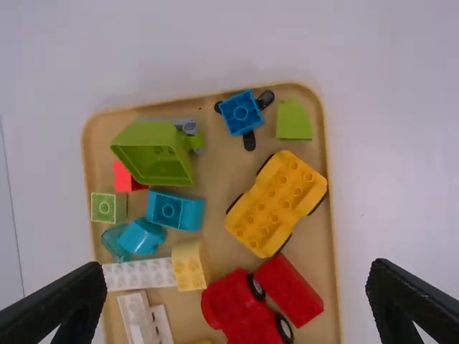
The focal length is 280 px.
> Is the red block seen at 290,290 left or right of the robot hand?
right
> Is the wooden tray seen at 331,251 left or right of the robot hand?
right
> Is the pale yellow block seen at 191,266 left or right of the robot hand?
left
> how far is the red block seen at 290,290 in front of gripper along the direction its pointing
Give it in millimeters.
around 116 millimeters
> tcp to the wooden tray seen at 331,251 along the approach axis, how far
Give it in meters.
around 0.138 meters
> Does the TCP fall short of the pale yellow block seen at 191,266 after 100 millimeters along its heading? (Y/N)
Y
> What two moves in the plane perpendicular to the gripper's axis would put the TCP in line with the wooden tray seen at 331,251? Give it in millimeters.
right: 92 millimeters / down: 111 millimeters
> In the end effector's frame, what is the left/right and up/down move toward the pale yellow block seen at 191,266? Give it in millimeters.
left: 46 millimeters / down: 135 millimeters
